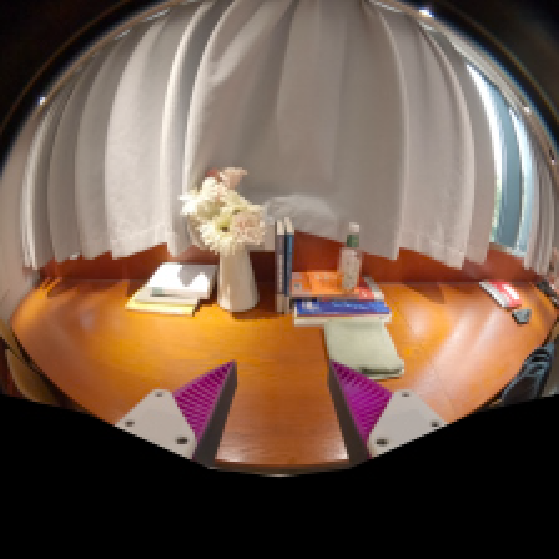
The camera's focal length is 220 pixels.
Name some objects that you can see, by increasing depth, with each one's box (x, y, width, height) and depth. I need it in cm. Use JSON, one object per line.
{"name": "white flower", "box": [180, 167, 85, 88], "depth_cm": 48.3}
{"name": "green folded cloth", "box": [324, 319, 80, 60], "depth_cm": 50.0}
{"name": "clear plastic bottle", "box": [337, 222, 25, 70], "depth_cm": 58.0}
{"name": "white vase", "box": [217, 247, 43, 65], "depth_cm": 60.5}
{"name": "yellow book", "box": [125, 297, 72, 20], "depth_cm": 61.1}
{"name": "blue book", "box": [294, 299, 98, 18], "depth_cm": 61.4}
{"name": "white book", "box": [132, 284, 68, 20], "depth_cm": 65.2}
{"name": "white book", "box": [147, 262, 70, 37], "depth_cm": 66.2}
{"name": "orange book", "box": [292, 270, 82, 29], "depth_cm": 68.1}

